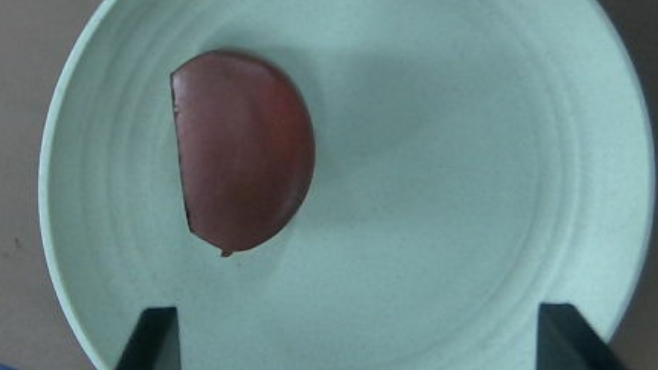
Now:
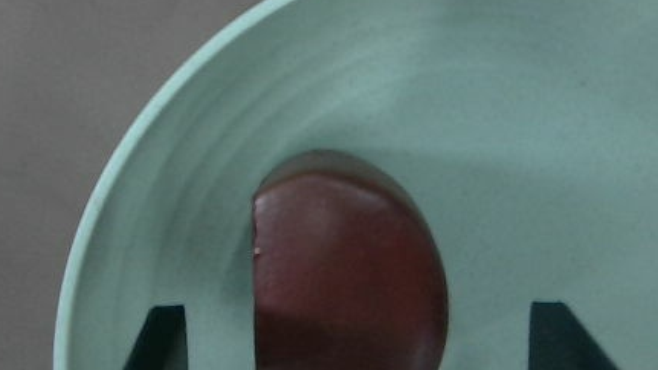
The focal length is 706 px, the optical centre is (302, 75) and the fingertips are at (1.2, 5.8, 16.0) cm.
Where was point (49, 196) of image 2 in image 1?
[25, 104]
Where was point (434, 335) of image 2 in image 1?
[307, 161]
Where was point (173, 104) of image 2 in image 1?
[109, 18]
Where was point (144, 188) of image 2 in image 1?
[95, 84]
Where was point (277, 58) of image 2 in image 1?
out of view
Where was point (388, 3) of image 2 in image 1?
out of view
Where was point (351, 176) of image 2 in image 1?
[240, 55]
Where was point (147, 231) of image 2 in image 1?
[100, 118]
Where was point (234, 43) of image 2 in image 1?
out of view
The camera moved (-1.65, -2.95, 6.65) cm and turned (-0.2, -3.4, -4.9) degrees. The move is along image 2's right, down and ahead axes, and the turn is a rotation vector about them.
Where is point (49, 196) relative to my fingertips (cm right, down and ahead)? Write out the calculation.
In image 1: (25, 104)
Lens distortion: small
With the camera's turn undone = (25, 104) rotated by (0.2, 3.4, 4.9) degrees = (71, 79)
Shift in y = 79 − 196 = -117 px
Pixels from centre = 79 − 75 = 4 px
Depth = (focal length × move down − pixels from centre × move ahead) ÷ shift = (706 × (-2.95) − 4 × 6.65) ÷ (-117) = (-2082.7 − 26.6) ÷ (-117) = -2109.3 ÷ (-117) = 18.0 cm
Right of the camera = (x − centre x) × depth ÷ focal length = (49 − 302) × 18.0 ÷ 706 = -6.5 cm
Down from the camera = (y − centre y) × depth ÷ focal length = (196 − 75) × 18.0 ÷ 706 = 3.1 cm
Offset = (right, down, depth) − fingertips = (-6.5, 3.1, 18.0) − (1.2, 5.8, 16.0) = (-7.7, -2.7, 2.0) cm
Would closing now pinch that exact spot? no
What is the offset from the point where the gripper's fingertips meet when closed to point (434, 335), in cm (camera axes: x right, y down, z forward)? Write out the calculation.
In image 1: (307, 161)
Lens distortion: small
With the camera's turn undone = (307, 161) rotated by (0.2, 3.4, 4.9) degrees = (342, 161)
Shift in y = 161 − 335 = -174 px
Pixels from centre = 161 − 75 = 86 px
Depth = (focal length × move down − pixels from centre × move ahead) ÷ shift = (706 × (-2.95) − 86 × 6.65) ÷ (-174) = (-2082.7 − 571.9) ÷ (-174) = -2654.6 ÷ (-174) = 15.3 cm
Right of the camera = (x − centre x) × depth ÷ focal length = (434 − 302) × 15.3 ÷ 706 = 2.9 cm
Down from the camera = (y − centre y) × depth ÷ focal length = (335 − 75) × 15.3 ÷ 706 = 5.6 cm
Offset = (right, down, depth) − fingertips = (2.9, 5.6, 15.3) − (1.2, 5.8, 16.0) = (1.7, -0.2, -0.7) cm
Would closing now pinch that exact spot? yes
